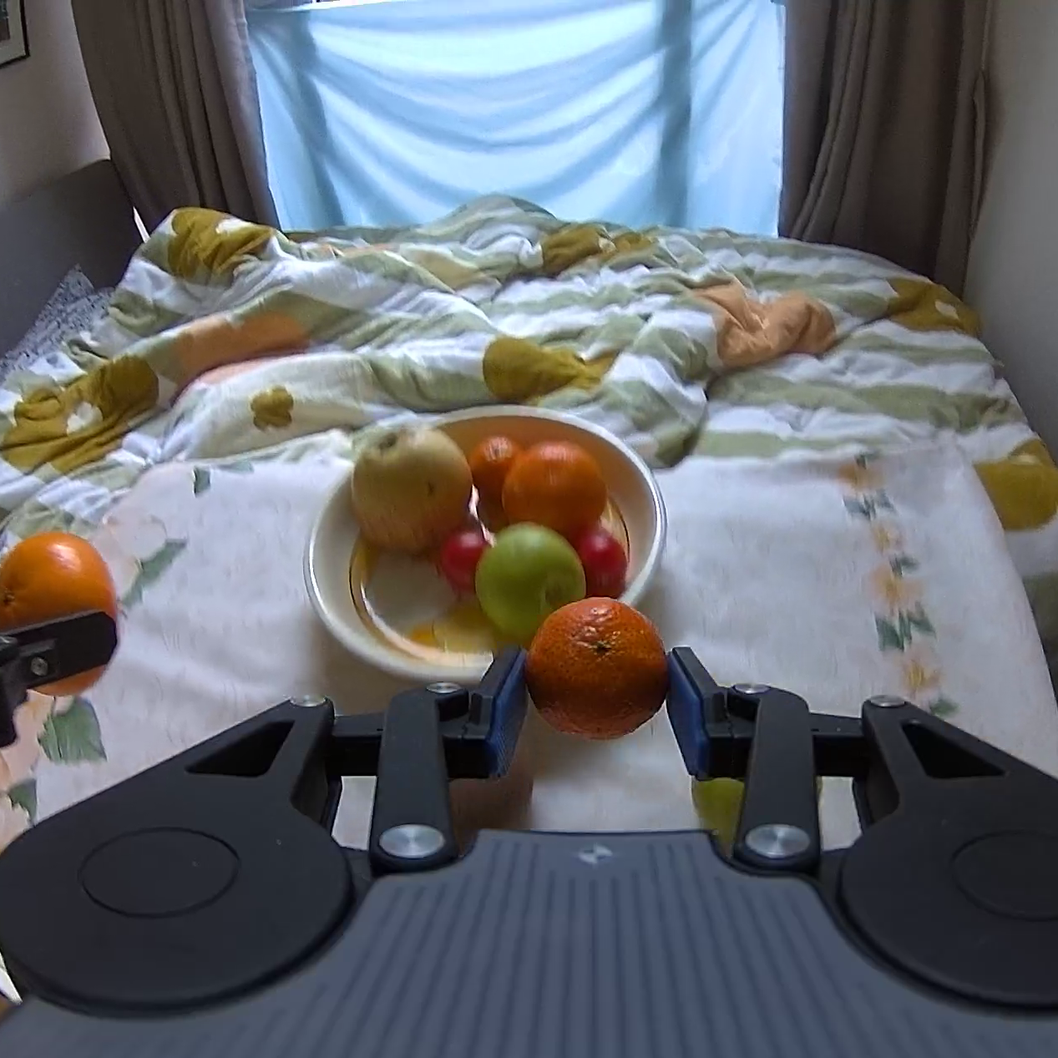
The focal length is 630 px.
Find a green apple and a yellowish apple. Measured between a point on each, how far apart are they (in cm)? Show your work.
Green apple: at (530, 577), depth ≈ 27.9 cm
Yellowish apple: at (413, 489), depth ≈ 31.7 cm
Difference across the image ≈ 7.7 cm
Depth difference = 31.7 - 27.9 = 3.8 cm
Total distance = sqrt(difference across the image^2 + depth difference^2) = sqrt(7.7^2 + 3.8^2) = 8.6 cm
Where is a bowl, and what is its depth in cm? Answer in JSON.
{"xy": [334, 602], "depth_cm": 29.9}
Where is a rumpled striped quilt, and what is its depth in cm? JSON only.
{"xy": [501, 293], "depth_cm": 101.8}
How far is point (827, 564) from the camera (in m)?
0.338
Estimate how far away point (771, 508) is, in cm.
37.1
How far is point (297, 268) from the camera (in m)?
0.852
